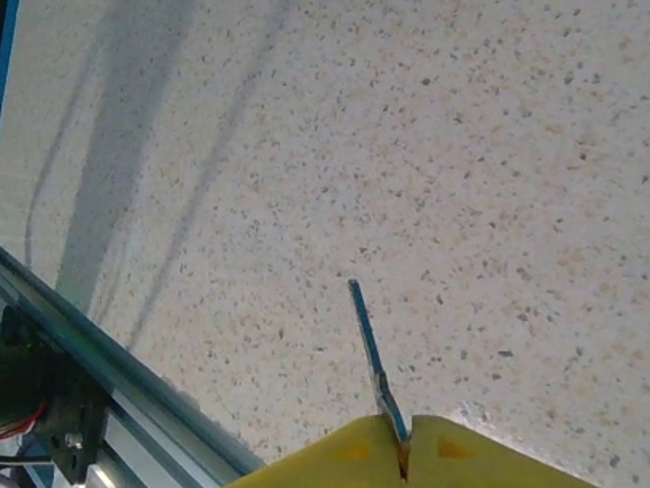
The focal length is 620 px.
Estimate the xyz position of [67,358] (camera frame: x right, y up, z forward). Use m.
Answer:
(-0.189, -0.084, 0.487)

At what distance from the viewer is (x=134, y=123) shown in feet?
1.441

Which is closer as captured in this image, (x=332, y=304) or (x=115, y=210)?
(x=332, y=304)

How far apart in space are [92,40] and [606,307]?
0.453 m

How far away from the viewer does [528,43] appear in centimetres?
21.2

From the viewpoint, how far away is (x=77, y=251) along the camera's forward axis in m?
0.500

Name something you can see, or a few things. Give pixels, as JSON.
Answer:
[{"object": "key", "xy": [371, 342]}]

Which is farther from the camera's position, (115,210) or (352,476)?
(115,210)

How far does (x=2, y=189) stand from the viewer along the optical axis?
2.127 feet

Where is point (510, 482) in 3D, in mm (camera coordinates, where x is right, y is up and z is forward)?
(21, -27, 70)

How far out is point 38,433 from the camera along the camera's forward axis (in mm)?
502

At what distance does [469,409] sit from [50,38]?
522 millimetres

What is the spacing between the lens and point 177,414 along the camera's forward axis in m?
0.376

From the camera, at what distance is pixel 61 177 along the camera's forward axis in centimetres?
53.5

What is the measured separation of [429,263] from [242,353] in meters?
0.131

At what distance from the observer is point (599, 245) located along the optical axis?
7.44 inches

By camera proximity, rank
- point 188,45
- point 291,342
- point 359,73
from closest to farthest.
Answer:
1. point 359,73
2. point 291,342
3. point 188,45

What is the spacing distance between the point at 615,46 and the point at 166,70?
30.0 cm
